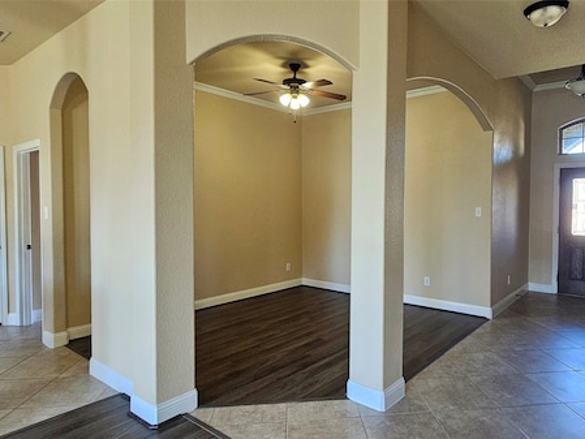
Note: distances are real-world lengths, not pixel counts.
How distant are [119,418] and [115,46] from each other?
265 cm

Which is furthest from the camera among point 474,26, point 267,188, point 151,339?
point 267,188

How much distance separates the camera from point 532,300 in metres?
5.90

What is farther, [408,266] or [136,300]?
[408,266]

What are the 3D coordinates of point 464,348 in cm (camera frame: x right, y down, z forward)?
(173, 129, 403)

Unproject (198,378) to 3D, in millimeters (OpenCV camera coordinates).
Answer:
(-766, 1309, 3433)

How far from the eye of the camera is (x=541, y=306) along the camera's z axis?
18.1 ft

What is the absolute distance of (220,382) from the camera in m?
3.34

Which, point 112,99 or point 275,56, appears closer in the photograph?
point 112,99

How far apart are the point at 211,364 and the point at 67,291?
175cm

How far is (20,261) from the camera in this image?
4.98 metres

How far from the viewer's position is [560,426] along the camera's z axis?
8.55 ft

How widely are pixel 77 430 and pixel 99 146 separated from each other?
6.71ft

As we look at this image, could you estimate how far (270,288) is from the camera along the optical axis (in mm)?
6606

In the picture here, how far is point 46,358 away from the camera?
3.92 m

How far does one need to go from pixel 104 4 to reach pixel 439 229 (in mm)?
4544

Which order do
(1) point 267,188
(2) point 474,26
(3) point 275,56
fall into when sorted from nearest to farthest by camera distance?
(2) point 474,26
(3) point 275,56
(1) point 267,188

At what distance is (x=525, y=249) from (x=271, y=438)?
5466 mm

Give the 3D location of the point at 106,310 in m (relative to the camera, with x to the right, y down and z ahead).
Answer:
(-1.49, 0.73, 3.39)

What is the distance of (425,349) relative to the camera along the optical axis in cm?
403

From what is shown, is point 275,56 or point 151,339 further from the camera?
point 275,56

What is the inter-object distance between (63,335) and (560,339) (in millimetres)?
5144

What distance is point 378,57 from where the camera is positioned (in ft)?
9.23
